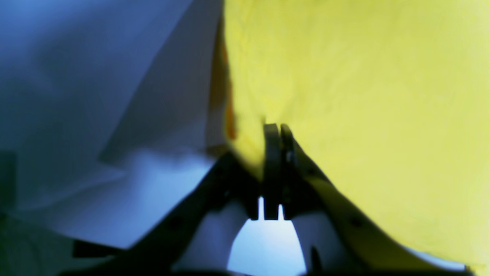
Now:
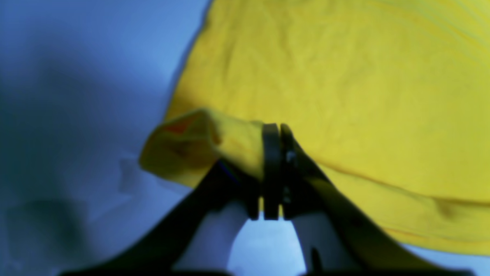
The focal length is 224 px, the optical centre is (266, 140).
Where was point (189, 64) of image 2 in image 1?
out of view
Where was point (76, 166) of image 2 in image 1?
out of view
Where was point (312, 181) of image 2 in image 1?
on the gripper
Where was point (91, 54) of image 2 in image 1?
out of view
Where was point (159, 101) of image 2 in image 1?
out of view
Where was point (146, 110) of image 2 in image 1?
out of view
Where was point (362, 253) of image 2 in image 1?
on the gripper
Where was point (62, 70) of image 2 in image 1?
out of view
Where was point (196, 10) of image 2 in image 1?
out of view
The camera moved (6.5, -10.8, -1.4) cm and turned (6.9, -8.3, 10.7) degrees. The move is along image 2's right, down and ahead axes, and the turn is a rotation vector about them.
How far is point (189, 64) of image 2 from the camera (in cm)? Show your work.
In image 1: out of view, so can't triangulate
Estimated depth ≈ 18.6 cm
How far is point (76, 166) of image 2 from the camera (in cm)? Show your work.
In image 1: out of view, so can't triangulate
Estimated depth ≈ 15.6 cm
